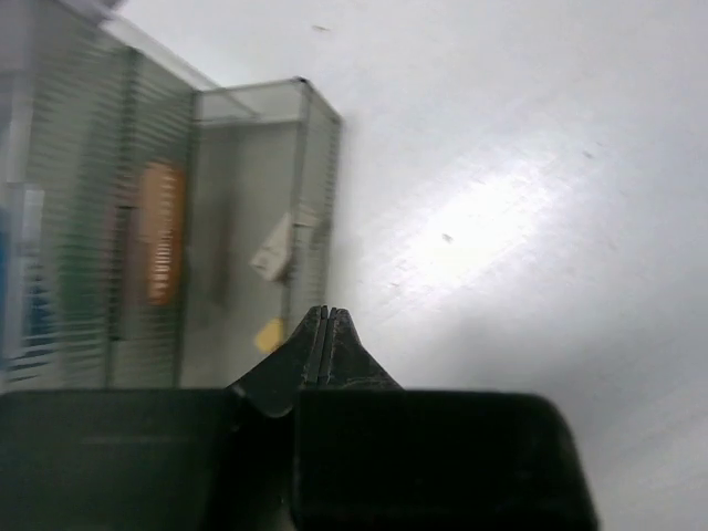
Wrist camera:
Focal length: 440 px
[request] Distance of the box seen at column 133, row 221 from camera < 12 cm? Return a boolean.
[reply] false
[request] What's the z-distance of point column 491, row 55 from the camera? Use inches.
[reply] 10.4 in
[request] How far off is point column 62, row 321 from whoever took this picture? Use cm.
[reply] 19.6 cm
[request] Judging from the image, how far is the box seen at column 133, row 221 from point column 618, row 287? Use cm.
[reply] 26.3 cm
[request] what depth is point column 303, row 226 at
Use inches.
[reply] 10.2 in
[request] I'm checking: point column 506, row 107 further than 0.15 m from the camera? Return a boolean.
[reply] true
